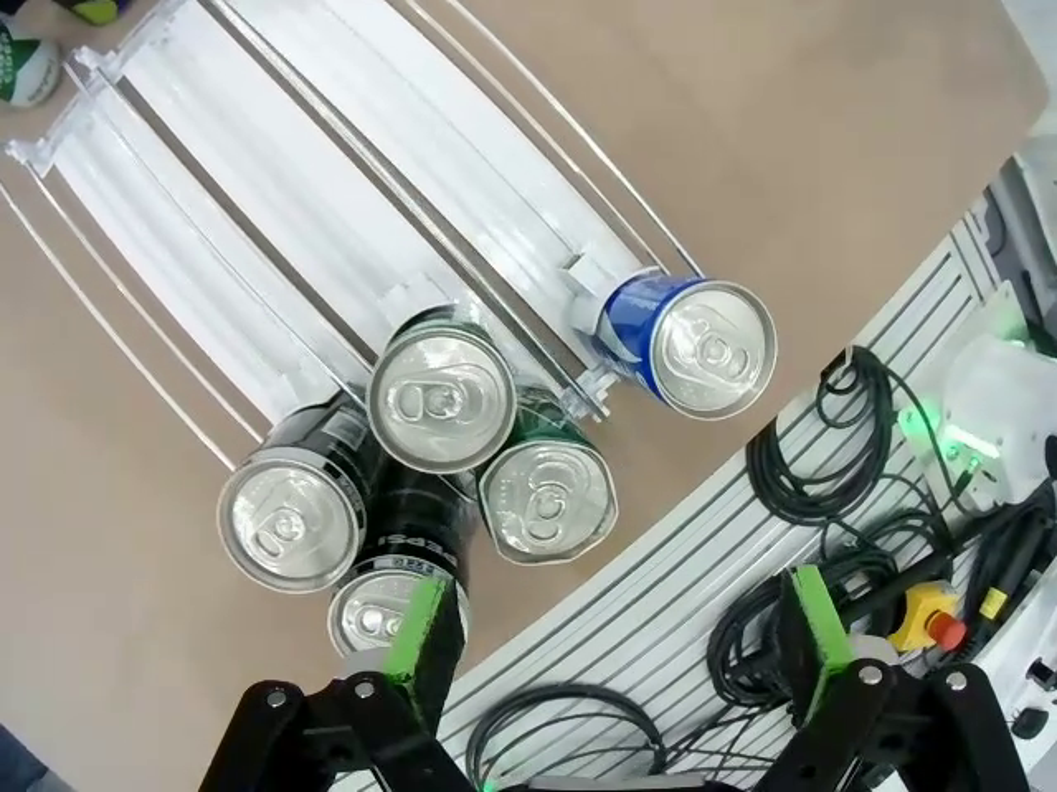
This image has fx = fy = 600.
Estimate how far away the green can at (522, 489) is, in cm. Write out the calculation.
Physical size ≈ 4.6 cm
Endpoints: (484, 515), (592, 444)
Size in pixels = √((592 − 484)² + (515 − 444)²) = 129 px
Depth = focal length × physical size / size in pixels = 600 × 4.6 / 129 = 21.4 cm
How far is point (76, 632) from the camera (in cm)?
35.1
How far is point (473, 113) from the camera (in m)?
0.304
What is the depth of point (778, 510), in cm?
54.5
